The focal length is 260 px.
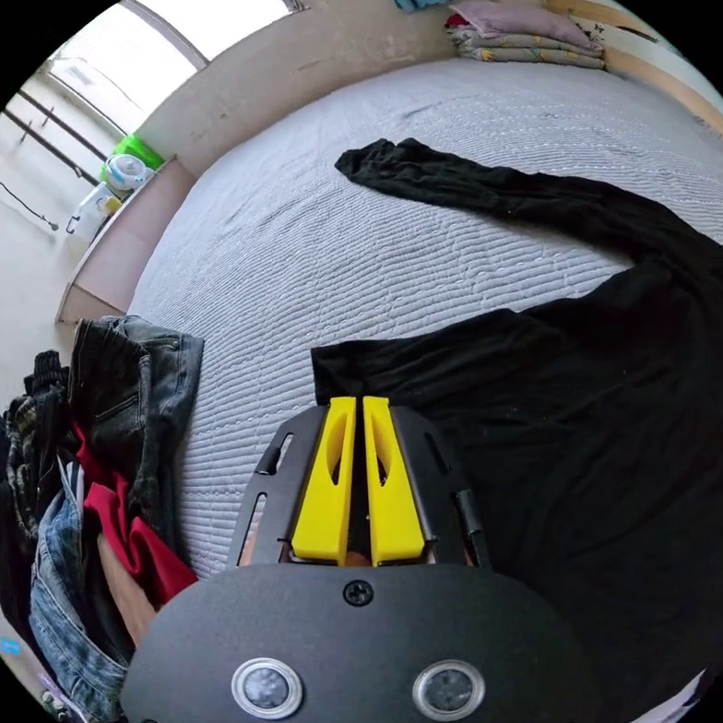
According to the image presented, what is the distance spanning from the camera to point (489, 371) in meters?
0.152

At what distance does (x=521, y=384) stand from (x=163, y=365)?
400mm

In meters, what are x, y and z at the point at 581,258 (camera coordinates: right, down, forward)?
(0.185, -0.093, 0.165)

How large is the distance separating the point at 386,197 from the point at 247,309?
228 mm

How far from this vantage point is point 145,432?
8.70 inches

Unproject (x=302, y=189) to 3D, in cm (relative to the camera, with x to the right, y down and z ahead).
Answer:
(-10.6, -31.3, 41.2)

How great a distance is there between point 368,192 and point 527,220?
0.214 m

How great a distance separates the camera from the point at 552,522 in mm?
102

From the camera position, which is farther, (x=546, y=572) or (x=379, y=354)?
(x=379, y=354)

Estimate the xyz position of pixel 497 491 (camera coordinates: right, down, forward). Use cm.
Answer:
(7.8, 7.2, 12.3)

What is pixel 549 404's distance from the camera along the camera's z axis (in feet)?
0.424

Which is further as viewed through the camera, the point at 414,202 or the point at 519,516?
the point at 414,202

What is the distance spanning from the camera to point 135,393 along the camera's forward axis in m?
0.250

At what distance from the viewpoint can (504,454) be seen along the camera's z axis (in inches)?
5.11

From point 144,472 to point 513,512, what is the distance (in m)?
0.326

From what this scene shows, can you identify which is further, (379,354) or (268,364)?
(268,364)

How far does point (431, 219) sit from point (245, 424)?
0.924ft

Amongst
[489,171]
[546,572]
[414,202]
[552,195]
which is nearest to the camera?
[546,572]

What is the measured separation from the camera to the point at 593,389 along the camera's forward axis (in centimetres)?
11.8

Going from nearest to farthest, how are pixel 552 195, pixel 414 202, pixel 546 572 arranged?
pixel 546 572, pixel 552 195, pixel 414 202

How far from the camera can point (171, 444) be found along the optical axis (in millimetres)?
253

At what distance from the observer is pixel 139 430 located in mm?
223

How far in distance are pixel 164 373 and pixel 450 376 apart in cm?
35.2
